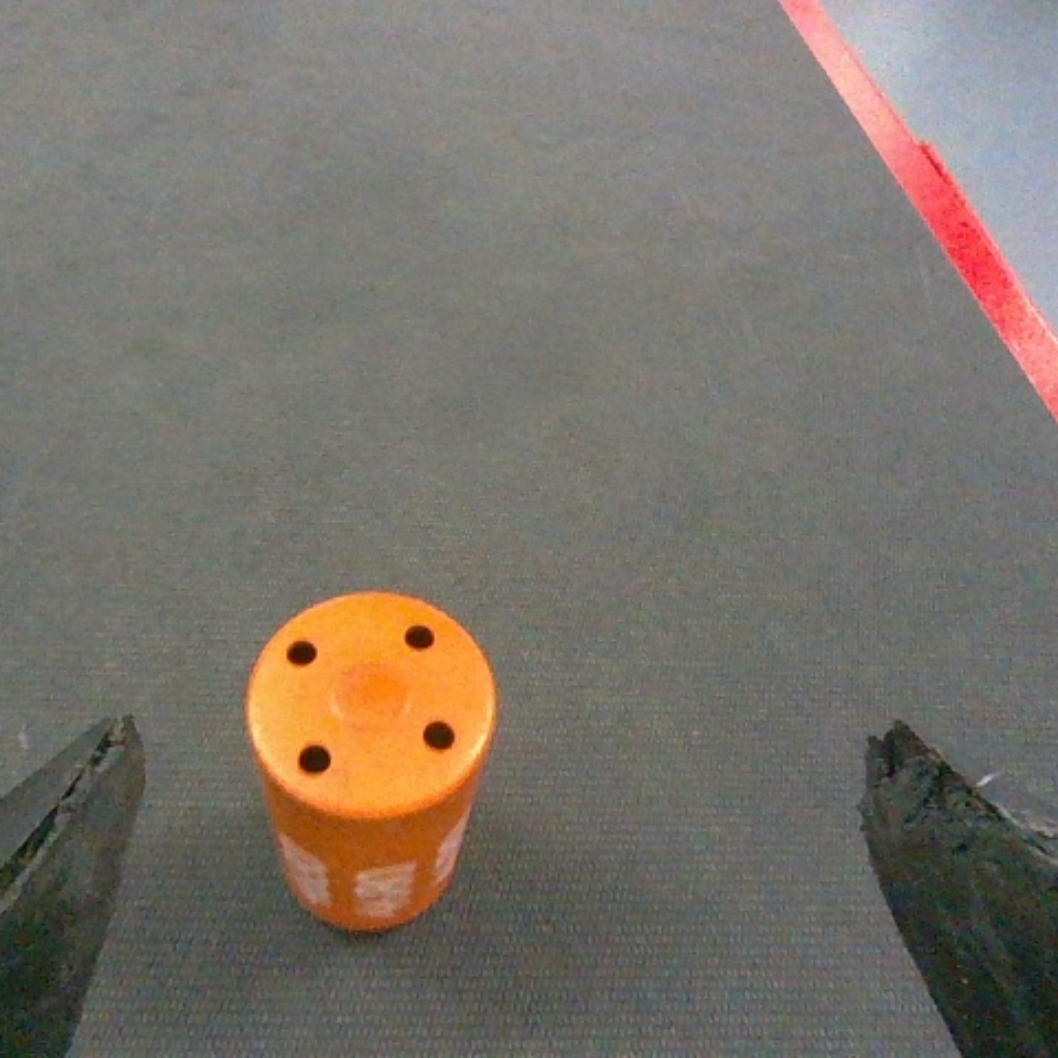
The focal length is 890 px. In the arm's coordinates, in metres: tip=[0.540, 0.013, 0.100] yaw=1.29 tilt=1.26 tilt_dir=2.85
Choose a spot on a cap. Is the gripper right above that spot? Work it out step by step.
Cap: at (369, 757)
Spot straight below the gripper: (433, 1032)
Offset right in the picture ≈ -0.016 m
Offset up in the picture ≈ 0.022 m
Picture right, in the arm's axes = (cos(yaw), sin(yaw)) = (cos(1.29), sin(1.29)) = (0.277, 0.961)
Picture up, in the arm's axes = (-sin(yaw), cos(yaw)) = (-0.961, 0.277)
Move = offset right × picture right + offset up × picture up = -0.016 × (0.277, 0.961) + 0.022 × (-0.961, 0.277) = (-0.026, -0.009) m
New position = tip + move = (0.540, 0.013) + (-0.026, -0.009) = (0.514, 0.004) m
Distance to move = √((-0.026)² + (-0.009)²) = 0.028 m
Lined up (within 0.02 m)? 0.028 ≥ 0.02, so no
